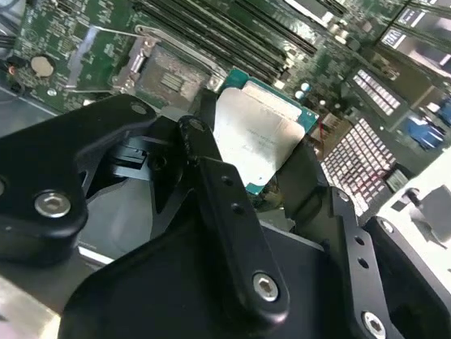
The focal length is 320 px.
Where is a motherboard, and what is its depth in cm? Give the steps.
Position in the image: (154, 26)
Opposite edges: (19, 34), (382, 34)
Apparent size = 382 - 19 = 363 px
Real size ≈ 33.8 cm
Distance from the camera = focal length * real size / apparent size = 320 * 33.8 / 363 = 29.8 cm
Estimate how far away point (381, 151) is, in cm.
25.1
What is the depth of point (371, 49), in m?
0.27
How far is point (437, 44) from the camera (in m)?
0.23
